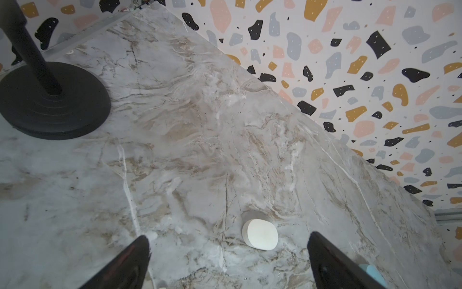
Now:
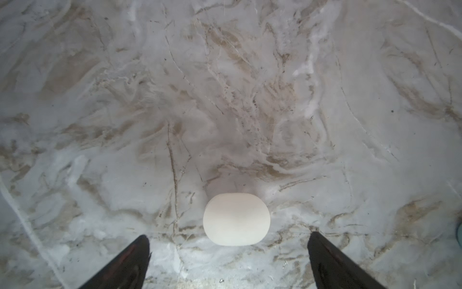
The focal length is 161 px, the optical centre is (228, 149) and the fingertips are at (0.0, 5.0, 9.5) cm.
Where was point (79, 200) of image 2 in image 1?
[171, 203]
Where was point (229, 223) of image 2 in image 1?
[259, 235]
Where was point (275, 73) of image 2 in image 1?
[277, 165]
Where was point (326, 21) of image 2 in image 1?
[298, 149]
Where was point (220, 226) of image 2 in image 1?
[256, 236]
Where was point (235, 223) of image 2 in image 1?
[264, 236]
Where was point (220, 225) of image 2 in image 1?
[256, 236]
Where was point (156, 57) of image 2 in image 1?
[225, 139]
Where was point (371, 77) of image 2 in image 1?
[315, 180]
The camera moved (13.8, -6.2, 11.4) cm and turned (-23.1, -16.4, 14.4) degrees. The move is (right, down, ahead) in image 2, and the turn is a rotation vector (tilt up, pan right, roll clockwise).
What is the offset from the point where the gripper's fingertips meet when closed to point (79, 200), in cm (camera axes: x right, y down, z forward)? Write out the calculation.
Match in image 1: (171, 203)
Lens distortion: small
Corrected for the turn = (171, 203) rotated by (23.1, 16.4, -14.4) degrees = (227, 141)
Parallax in x = 227 - 79 = 148 px
Pixels from centre = 227 - 228 = -1 px
Depth = (focal length × move right - pixels from centre × move ahead) / parallax = (161 × 13.8 - (-1) × 11.4) / 148 = (2221.8 - (-11.4)) / 148 = 2233.2 / 148 = 15.1 cm
Right of the camera ≈ -14.0 cm
Down from the camera ≈ 4.4 cm
Offset = (right, down, depth) - fingertips = (-14.0, 4.4, 15.1) - (0.0, 5.0, 9.5) = (-14.0, -0.6, 5.6) cm
Between the fingers? no
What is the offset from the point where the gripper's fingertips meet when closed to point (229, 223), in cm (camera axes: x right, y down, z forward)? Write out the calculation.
Match in image 1: (259, 235)
Lens distortion: small
Corrected for the turn = (259, 235) rotated by (23.1, 16.4, -14.4) degrees = (318, 153)
Parallax in x = 318 - 229 = 89 px
Pixels from centre = 318 - 228 = 90 px
Depth = (focal length × move right - pixels from centre × move ahead) / parallax = (161 × 13.8 - 90 × 11.4) / 89 = (2221.8 - 1026) / 89 = 1195.8 / 89 = 13.4 cm
Right of the camera ≈ 0.1 cm
Down from the camera ≈ 5.7 cm
Offset = (right, down, depth) - fingertips = (0.1, 5.7, 13.4) - (0.0, 5.0, 9.5) = (0.1, 0.7, 3.9) cm
Between the fingers? no
